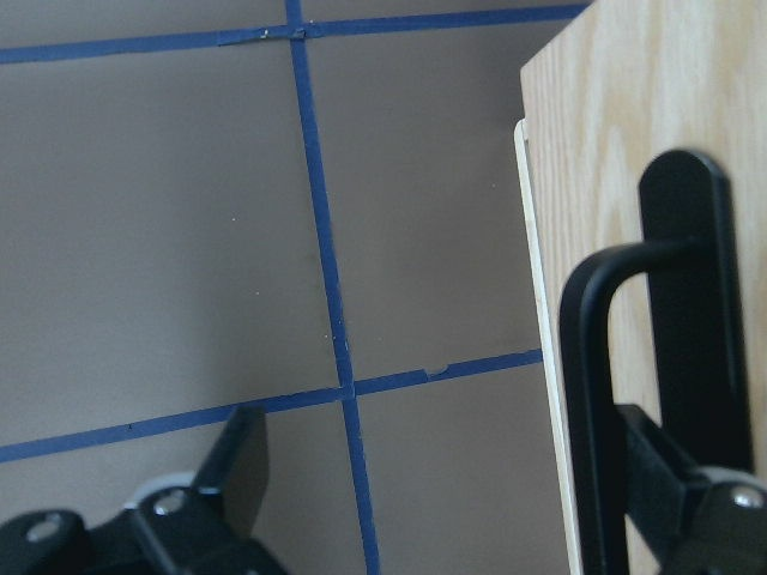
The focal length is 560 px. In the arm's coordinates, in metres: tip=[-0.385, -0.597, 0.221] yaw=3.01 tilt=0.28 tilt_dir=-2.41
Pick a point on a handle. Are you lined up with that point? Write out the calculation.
Handle: at (587, 395)
Where the gripper would land: (359, 346)
Error right in the image ≈ 0.033 m
Error up in the image ≈ 0.011 m (measured in the arm's xy plane; from this camera angle, the point appears below the landing spot)
Image right, in the arm's axes = (cos(yaw), sin(yaw)) = (cos(3.01), sin(3.01)) = (-0.991, 0.131)
Image up, in the arm's axes = (-sin(yaw), cos(yaw)) = (-0.131, -0.991)
Move = error right * image right + error up * image up = 0.033 * (-0.991, 0.131) + 0.011 * (-0.131, -0.991) = (-0.034, -0.007) m
Goal = tip + move = (-0.385, -0.597) + (-0.034, -0.007) = (-0.419, -0.604) m
Length of the move = sqrt((-0.034)^2 + (-0.007)^2) = 0.035 m
Lined up (within 0.02 m)? 0.035 >= 0.02, so no
